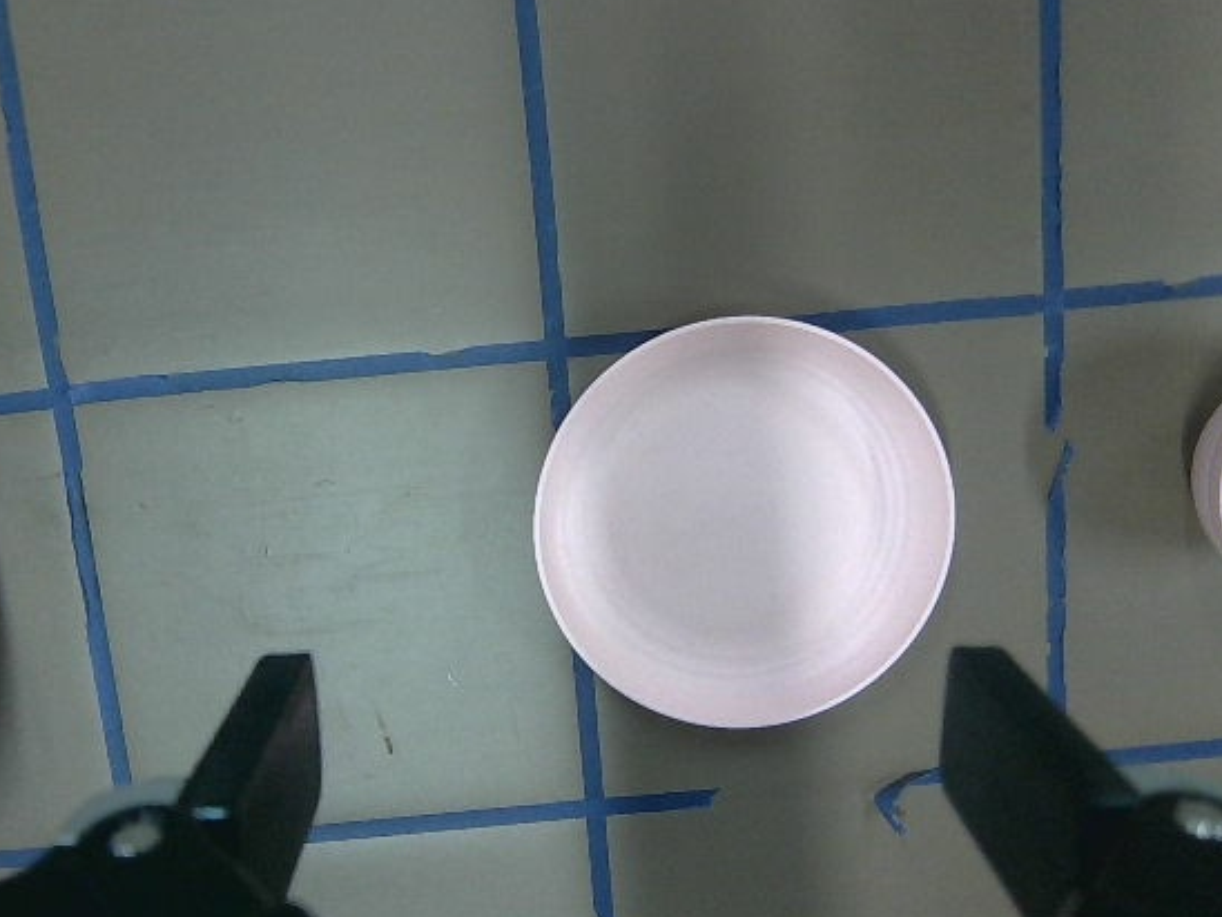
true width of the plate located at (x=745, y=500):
0.194 metres
